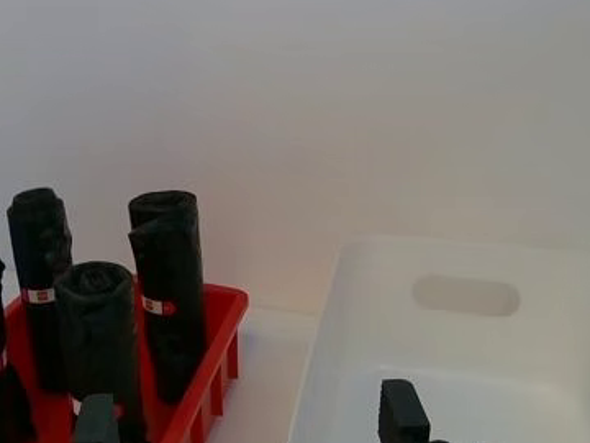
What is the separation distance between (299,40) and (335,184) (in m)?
0.13

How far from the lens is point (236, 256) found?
24.33 inches

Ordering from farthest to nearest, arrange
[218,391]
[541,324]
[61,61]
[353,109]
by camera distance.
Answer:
[61,61] > [353,109] > [541,324] > [218,391]

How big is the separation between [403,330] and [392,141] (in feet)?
0.50

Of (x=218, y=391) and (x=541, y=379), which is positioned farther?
(x=541, y=379)

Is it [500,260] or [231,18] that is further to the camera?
[231,18]

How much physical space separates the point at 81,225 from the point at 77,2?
0.22m

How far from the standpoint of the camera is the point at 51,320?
18.36 inches

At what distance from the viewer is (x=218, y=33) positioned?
21.09 inches

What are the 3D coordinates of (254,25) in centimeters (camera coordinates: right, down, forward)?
(-3.4, -16.1, 52.7)

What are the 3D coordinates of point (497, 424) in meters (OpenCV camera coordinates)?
(0.144, 0.145, 0.480)

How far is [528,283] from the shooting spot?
49.5 centimetres

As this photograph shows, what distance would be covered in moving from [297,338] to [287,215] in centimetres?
11.1

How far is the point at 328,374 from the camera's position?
0.45 meters

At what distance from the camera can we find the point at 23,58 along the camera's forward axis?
58.0 cm

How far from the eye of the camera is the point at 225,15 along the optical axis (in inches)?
20.79

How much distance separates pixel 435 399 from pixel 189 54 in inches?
13.51

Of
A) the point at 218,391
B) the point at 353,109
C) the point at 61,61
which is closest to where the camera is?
the point at 218,391

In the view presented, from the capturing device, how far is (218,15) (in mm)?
529

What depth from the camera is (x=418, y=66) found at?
514 mm

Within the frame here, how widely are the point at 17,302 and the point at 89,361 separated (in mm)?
189

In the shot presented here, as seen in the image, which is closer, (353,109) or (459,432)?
(459,432)

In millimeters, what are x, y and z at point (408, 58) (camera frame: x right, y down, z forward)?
(88, -128, 513)
